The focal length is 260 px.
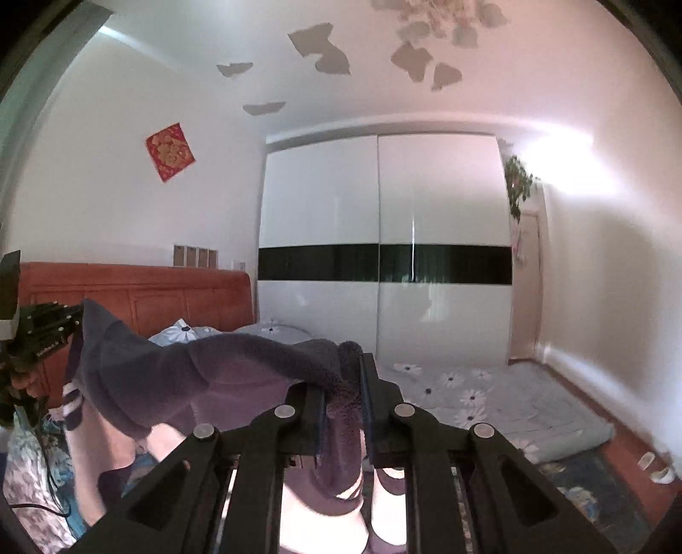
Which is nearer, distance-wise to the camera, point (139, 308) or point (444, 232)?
point (139, 308)

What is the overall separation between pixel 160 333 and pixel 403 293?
1594 millimetres

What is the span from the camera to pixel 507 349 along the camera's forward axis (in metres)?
1.63

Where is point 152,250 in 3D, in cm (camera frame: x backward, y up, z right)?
(-124.7, 24.8, -111.3)

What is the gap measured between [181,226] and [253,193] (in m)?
0.91

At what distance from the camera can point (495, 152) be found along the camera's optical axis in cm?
160.7

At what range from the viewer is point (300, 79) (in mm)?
1433

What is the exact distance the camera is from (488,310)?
168.4 cm

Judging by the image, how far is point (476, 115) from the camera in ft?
5.17

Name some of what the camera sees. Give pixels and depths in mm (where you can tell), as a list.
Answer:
- dark cloth (213,367)
- black band (384,256)
- folded grey daisy quilt (490,401): 922 mm

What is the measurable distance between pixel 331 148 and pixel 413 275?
1307 mm

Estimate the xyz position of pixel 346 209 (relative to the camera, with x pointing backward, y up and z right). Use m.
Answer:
(-2.003, 0.656, 0.054)

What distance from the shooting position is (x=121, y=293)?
36.76 inches

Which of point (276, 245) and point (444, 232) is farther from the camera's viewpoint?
point (276, 245)

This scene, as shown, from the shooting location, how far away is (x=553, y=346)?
2405mm

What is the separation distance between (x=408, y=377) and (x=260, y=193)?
201.9cm

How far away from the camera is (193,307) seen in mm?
1403

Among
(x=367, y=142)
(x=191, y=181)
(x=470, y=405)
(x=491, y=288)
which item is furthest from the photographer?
(x=367, y=142)
